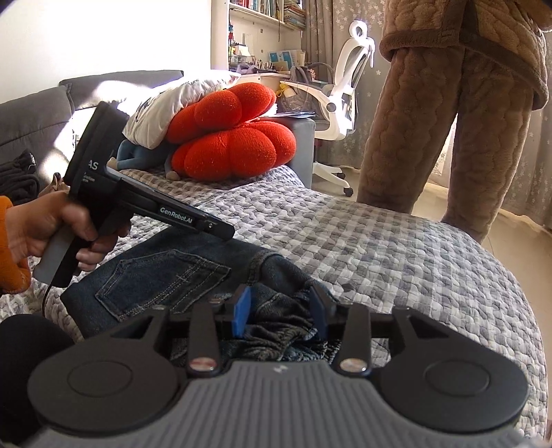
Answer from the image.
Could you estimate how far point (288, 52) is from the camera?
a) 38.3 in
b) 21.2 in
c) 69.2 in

c) 69.2 in

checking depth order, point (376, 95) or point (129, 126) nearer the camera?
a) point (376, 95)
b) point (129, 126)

b) point (129, 126)

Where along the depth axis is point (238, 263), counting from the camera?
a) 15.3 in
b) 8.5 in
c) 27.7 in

b) 8.5 in

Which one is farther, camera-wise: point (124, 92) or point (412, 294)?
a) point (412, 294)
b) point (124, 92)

b) point (124, 92)

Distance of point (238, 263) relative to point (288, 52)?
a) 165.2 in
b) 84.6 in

b) 84.6 in

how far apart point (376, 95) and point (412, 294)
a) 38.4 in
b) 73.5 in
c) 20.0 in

b) 73.5 in

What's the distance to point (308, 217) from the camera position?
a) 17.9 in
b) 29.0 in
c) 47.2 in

a) 17.9 in

